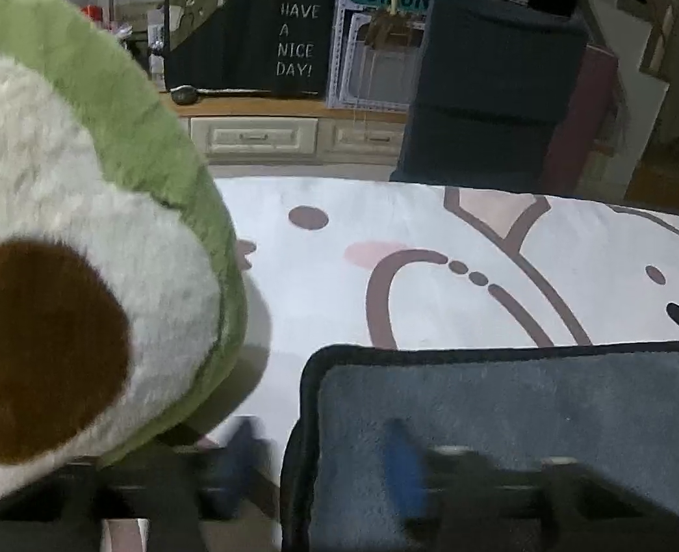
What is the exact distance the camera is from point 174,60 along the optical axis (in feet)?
5.389

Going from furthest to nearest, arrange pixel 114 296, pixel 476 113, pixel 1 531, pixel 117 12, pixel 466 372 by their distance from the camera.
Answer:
pixel 117 12
pixel 476 113
pixel 466 372
pixel 114 296
pixel 1 531

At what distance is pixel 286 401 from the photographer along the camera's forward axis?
0.195 meters

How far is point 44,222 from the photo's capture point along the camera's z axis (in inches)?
4.50

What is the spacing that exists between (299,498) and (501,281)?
180mm

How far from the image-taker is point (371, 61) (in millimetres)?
1680

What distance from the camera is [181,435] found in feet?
0.577

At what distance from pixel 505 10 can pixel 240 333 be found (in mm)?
938

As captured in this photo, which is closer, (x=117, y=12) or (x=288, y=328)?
(x=288, y=328)

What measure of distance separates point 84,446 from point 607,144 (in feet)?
7.975

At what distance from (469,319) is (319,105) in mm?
1717

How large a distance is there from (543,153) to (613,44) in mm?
1153

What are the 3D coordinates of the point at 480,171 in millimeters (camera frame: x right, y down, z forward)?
(323, -241, 1066)

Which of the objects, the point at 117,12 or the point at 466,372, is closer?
the point at 466,372

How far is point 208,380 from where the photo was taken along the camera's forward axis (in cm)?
16.5

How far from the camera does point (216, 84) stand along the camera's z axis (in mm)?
1727

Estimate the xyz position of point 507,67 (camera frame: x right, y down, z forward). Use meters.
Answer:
(0.348, -0.434, 0.899)

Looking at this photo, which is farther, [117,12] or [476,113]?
[117,12]

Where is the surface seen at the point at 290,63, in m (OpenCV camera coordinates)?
(-0.180, -0.808, 1.712)

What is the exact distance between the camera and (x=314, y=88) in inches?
70.45

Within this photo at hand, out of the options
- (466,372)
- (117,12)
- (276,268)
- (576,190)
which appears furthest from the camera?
(576,190)

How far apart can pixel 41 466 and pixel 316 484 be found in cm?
9.3

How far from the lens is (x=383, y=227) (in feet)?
0.983
